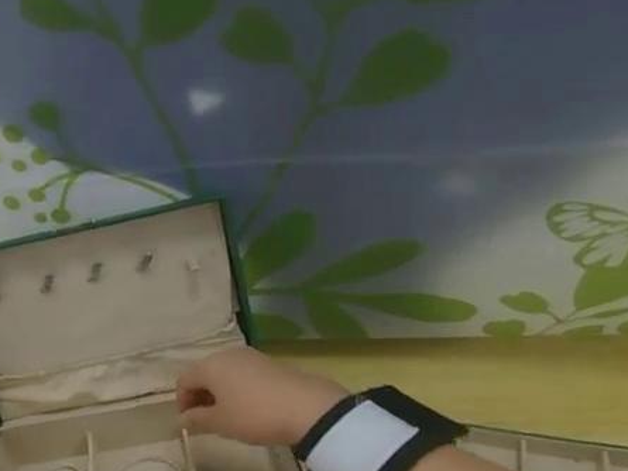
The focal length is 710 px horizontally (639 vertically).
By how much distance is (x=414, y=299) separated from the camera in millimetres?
632

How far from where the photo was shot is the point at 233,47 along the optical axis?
0.486 m

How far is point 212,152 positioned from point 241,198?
4.8 centimetres

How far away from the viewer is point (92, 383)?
21.77 inches

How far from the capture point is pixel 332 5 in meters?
0.471

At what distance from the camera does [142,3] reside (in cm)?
46.3

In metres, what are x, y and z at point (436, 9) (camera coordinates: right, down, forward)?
(0.063, -0.142, 0.480)

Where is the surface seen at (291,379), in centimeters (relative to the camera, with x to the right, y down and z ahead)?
(-1.1, 9.4, 42.8)

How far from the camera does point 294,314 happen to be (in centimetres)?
64.4

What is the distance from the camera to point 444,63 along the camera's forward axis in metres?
0.502

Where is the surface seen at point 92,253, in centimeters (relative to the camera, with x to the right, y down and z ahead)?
(-16.5, 1.2, 53.5)

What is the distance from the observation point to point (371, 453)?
0.366 meters

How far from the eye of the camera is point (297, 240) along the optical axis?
1.953 feet
